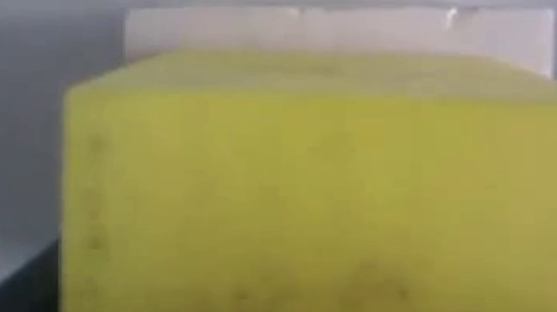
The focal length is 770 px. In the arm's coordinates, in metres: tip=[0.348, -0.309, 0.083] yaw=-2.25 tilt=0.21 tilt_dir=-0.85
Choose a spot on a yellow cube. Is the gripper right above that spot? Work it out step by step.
Yellow cube: at (339, 262)
Spot straight below the gripper: (341, 269)
Offset right in the image ~ -0.002 m
Offset up in the image ~ 0.017 m
Image right, in the arm's axes = (cos(yaw), sin(yaw)) = (cos(-2.25), sin(-2.25)) = (-0.628, -0.778)
Image up, in the arm's axes = (-sin(yaw), cos(yaw)) = (0.778, -0.628)
Move = offset right * image right + offset up * image up = -0.002 * (-0.628, -0.778) + 0.017 * (0.778, -0.628) = (0.014, -0.009) m
Target = tip + move = (0.348, -0.309) + (0.014, -0.009) = (0.362, -0.318) m
Length of the move = sqrt(0.014**2 + (-0.009)**2) = 0.017 m
Lined up (within 0.02 m)? 0.017 < 0.02, so yes
